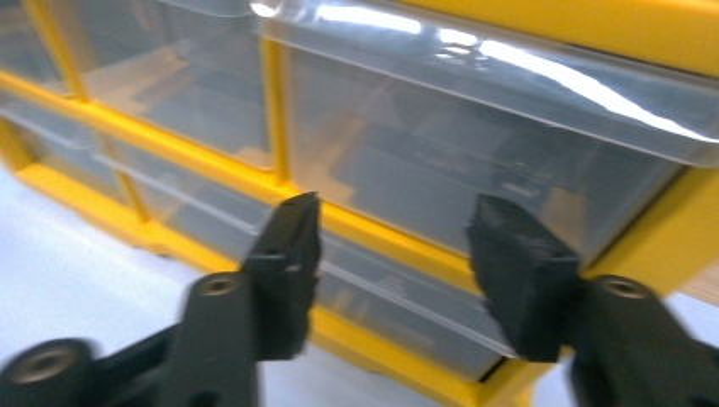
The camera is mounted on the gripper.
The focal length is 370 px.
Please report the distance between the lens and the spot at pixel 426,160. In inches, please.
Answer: About 4.7 in
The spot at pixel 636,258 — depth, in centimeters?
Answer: About 10.1 cm
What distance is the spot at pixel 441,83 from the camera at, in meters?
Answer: About 0.093 m
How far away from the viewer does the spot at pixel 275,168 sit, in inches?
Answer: About 6.1 in
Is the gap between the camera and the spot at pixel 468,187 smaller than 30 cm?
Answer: Yes
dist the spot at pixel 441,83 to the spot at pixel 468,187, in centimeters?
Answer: About 3.9 cm
